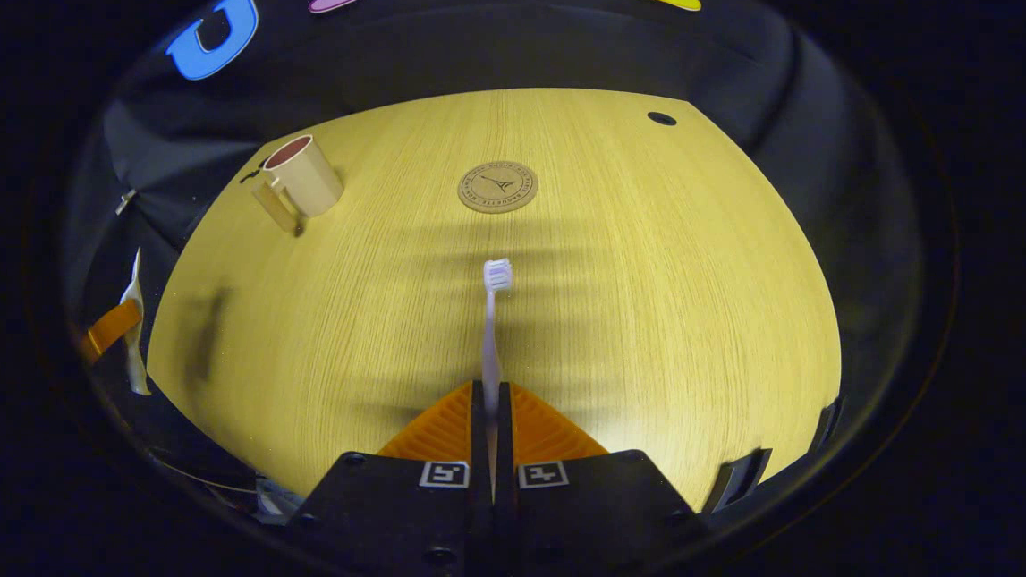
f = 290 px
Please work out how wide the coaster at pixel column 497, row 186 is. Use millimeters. 88 mm
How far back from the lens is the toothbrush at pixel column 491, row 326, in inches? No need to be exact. 6 in
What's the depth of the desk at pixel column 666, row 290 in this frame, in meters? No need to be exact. 0.22 m
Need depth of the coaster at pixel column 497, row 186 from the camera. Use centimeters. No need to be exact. 31 cm
